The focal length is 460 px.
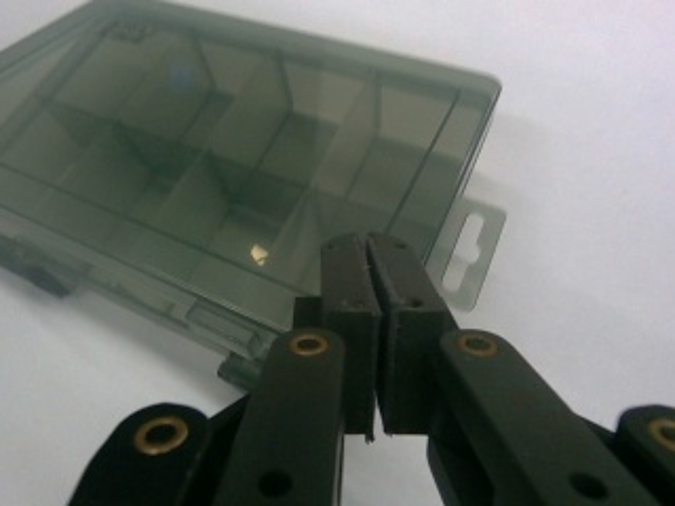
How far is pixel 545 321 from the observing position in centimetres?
18.4

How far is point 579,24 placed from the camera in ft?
0.837

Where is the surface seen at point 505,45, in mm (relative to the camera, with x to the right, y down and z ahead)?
(91, -113, 253)

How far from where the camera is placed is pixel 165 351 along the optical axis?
19.1 centimetres

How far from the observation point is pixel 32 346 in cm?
19.7

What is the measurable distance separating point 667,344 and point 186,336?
19.0 centimetres

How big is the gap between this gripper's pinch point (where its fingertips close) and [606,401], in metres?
0.120

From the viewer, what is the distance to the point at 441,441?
0.240ft

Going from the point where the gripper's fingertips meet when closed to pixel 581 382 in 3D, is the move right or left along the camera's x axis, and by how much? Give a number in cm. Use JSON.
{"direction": "right", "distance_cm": 8.6}

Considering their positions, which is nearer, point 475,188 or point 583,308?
point 583,308

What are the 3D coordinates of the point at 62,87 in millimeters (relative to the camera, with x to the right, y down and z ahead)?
(-127, -76, 205)

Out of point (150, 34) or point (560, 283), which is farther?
point (150, 34)

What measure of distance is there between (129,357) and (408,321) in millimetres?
156

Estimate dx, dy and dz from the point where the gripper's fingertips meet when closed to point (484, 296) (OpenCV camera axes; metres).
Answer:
(0.056, 0.011, 0.079)

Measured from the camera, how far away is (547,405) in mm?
58

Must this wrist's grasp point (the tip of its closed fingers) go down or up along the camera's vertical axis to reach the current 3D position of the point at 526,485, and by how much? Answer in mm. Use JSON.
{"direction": "down", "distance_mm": 18}

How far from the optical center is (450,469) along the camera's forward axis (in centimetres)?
6.9

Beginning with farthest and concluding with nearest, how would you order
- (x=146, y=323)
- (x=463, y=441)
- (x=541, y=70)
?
(x=541, y=70) → (x=146, y=323) → (x=463, y=441)

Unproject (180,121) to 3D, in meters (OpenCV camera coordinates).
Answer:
(-0.071, -0.060, 0.205)

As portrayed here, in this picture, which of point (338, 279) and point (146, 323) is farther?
point (146, 323)

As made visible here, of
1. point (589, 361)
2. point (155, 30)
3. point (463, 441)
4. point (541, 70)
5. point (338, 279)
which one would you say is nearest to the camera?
point (463, 441)

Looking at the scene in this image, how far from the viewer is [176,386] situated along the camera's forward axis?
0.184m

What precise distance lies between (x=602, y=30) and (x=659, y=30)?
28mm

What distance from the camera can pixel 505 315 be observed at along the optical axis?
187 mm

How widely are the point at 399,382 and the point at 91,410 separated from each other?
0.159 meters

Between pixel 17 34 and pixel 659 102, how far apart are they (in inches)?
15.05

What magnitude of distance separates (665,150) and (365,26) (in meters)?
0.168
